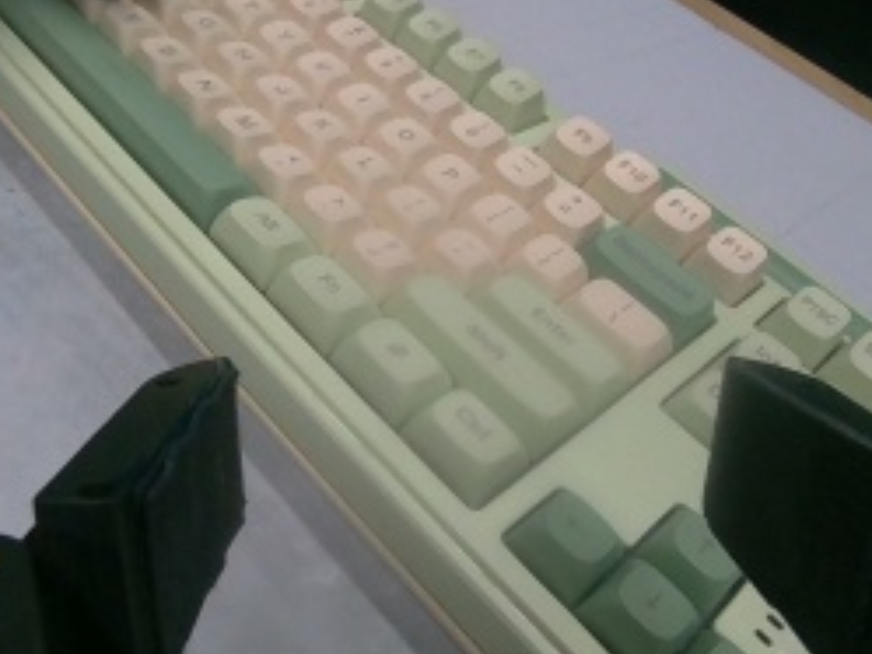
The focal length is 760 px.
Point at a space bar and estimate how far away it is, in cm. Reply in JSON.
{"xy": [201, 180], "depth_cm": 18.5}
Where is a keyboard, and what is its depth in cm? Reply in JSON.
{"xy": [474, 292], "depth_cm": 18.6}
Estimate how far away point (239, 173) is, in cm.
19.0
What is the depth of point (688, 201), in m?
0.215
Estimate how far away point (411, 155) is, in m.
0.210
